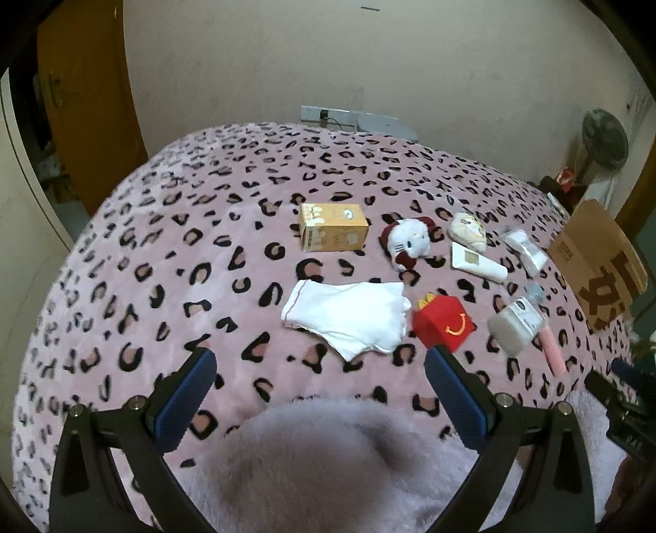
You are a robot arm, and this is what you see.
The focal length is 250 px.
How far are the point at (316, 484) and the point at (274, 101) from each other (mm)? Roughly is fine.
1452
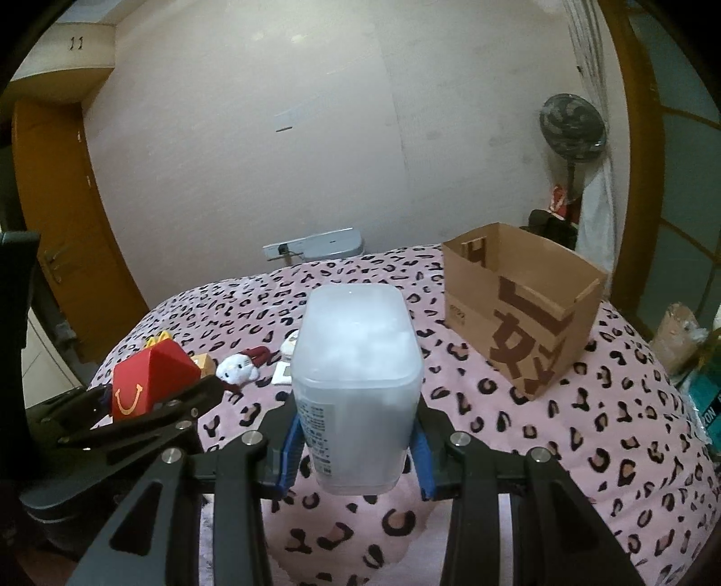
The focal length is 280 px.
How far are the point at (501, 129) and the point at (323, 427) from each other (mm)? Roughly is fine.
1549
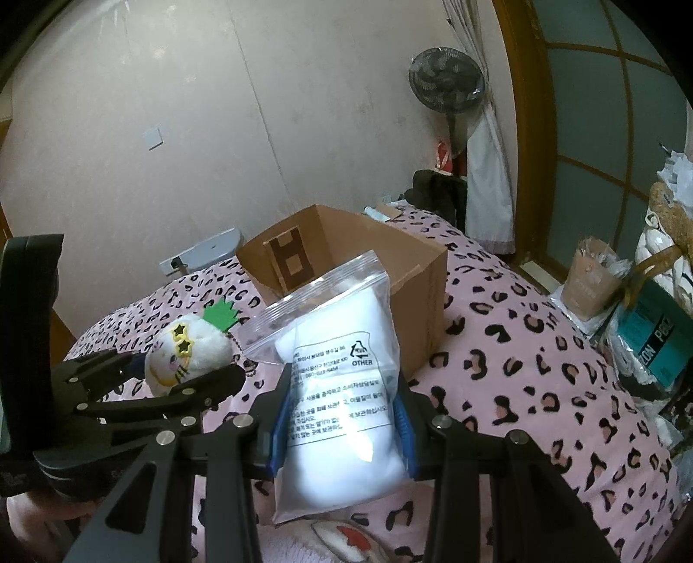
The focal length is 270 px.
How far are the point at (488, 130) and the point at (282, 83) from each other (mm)? Roughly is fine.
968
